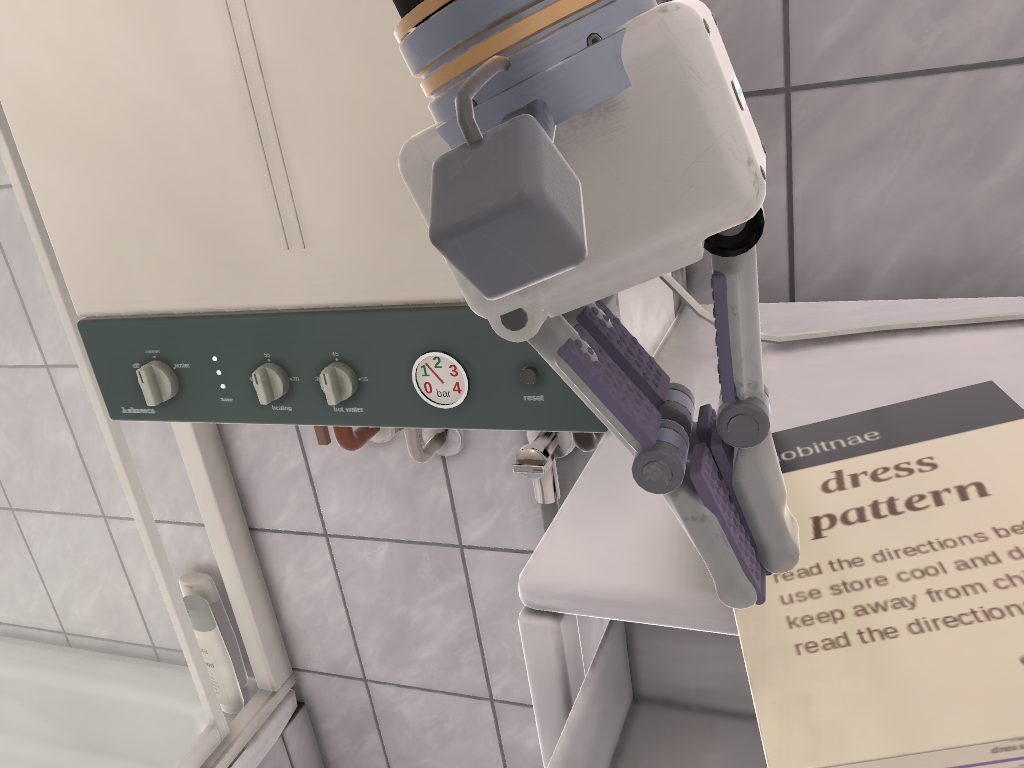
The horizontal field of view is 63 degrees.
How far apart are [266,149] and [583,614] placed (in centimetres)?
38.4

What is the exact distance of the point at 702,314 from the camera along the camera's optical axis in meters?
0.617

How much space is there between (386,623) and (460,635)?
114 mm

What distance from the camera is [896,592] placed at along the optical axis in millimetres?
287

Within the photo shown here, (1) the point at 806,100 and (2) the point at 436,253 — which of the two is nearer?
(2) the point at 436,253

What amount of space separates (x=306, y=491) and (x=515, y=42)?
0.998 meters

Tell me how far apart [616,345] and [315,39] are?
38.1 centimetres

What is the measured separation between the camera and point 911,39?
0.678 meters

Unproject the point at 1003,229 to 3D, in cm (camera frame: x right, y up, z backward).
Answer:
(42.0, 13.2, -71.0)

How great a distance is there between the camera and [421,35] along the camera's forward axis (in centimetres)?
19.6

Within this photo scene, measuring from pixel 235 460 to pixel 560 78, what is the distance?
1048 mm

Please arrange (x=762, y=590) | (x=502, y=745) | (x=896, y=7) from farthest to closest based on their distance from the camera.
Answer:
(x=502, y=745)
(x=896, y=7)
(x=762, y=590)

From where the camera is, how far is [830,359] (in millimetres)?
593

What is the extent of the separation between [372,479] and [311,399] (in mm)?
439

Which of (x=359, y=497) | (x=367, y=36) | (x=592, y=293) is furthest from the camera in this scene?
(x=359, y=497)

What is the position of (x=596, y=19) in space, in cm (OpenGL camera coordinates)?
(1.9, 8.2, -18.7)

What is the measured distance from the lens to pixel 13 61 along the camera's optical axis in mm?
619

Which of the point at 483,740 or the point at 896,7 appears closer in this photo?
the point at 896,7

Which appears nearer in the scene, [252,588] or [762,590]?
[762,590]

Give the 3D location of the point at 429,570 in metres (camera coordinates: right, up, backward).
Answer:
(-0.109, -0.247, -1.100)

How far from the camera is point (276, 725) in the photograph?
48.52 inches

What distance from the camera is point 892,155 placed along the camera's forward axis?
716 mm

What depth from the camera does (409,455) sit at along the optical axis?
1.033 meters
